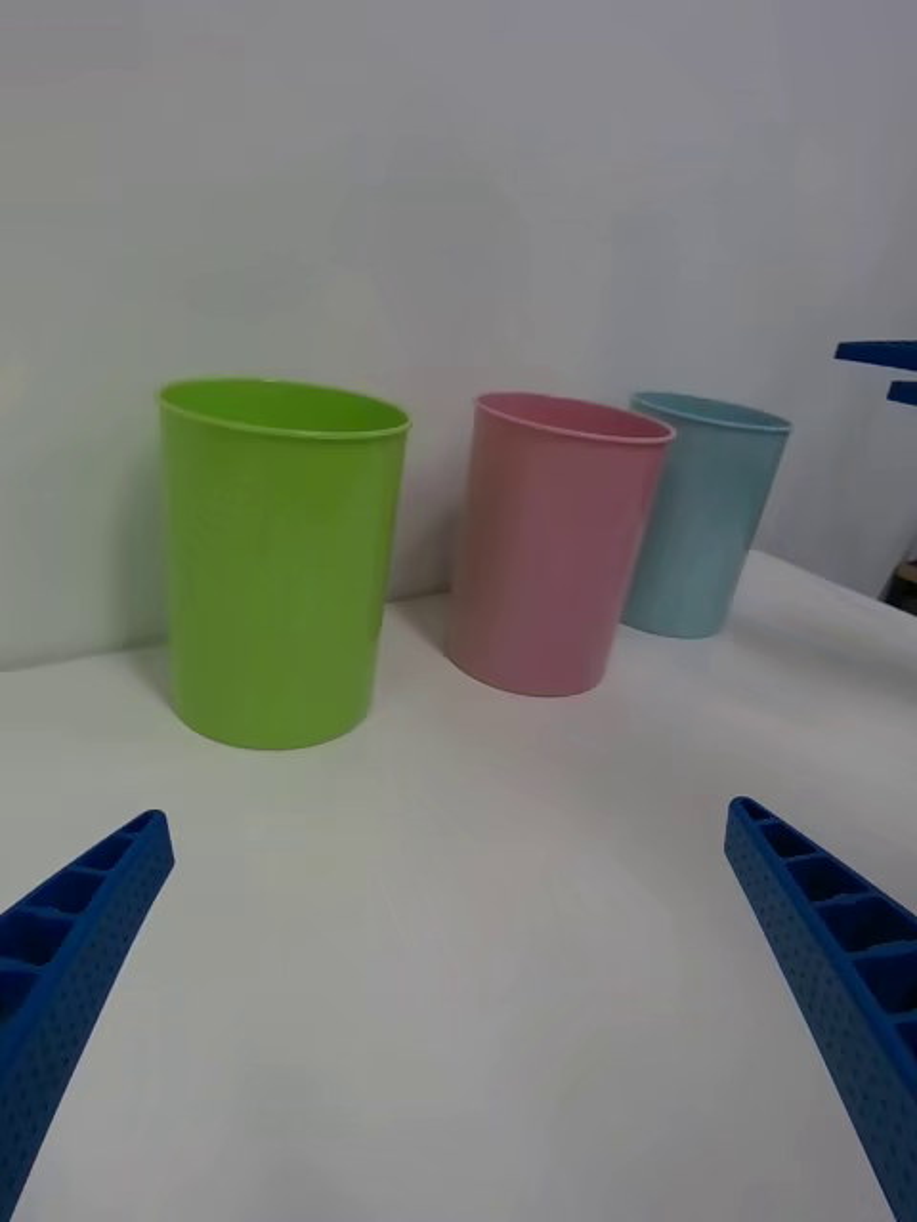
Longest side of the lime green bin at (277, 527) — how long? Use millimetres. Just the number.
253

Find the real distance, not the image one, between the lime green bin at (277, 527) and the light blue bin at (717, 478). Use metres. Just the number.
0.409

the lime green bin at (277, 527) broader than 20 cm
No.

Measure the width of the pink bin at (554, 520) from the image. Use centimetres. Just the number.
13.5

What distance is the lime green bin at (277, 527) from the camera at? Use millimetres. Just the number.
423

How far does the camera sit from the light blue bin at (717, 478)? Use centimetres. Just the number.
65.5

